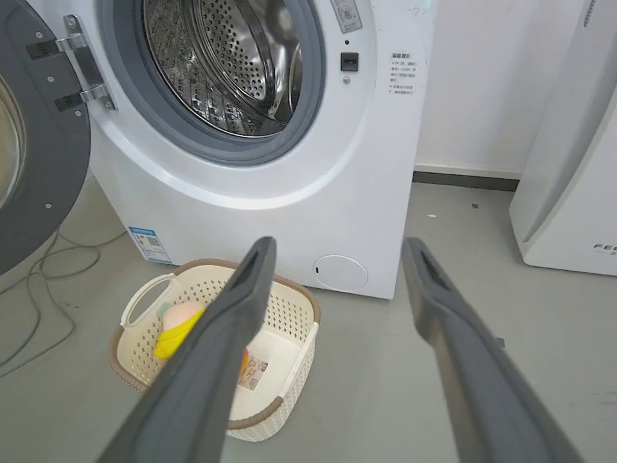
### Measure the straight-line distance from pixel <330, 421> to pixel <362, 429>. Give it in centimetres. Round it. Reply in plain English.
distance from pixel <330, 421> to pixel <362, 429> is roughly 5 cm

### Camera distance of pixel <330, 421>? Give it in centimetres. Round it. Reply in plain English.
Pixel <330, 421> appears at a camera distance of 53 cm.

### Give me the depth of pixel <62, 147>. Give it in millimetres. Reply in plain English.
The range from the camera to pixel <62, 147> is 507 mm.

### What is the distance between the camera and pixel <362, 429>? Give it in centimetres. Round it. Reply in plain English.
The range from the camera to pixel <362, 429> is 51 cm.

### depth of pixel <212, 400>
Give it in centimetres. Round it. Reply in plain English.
The distance from the camera to pixel <212, 400> is 6 cm.

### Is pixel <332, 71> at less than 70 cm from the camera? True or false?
True.

